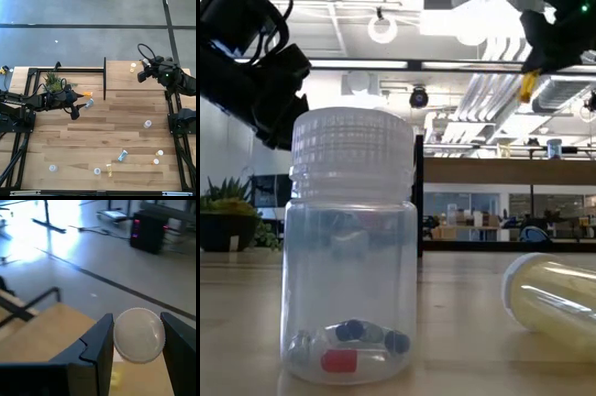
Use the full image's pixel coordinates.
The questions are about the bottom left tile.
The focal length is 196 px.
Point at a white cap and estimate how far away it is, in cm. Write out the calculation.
Pixel: (122, 337)
Endpoints: (139, 307), (139, 363)
Span in pixels = 363 - 307 = 56 px
Actual span ~ 2.7 cm
Distance from the camera = focal length * actual span / span in pixels = 196 * 2.7 / 56 = 9.5 cm
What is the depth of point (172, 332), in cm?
8.3
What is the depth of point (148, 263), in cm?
263.2
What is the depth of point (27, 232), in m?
2.997
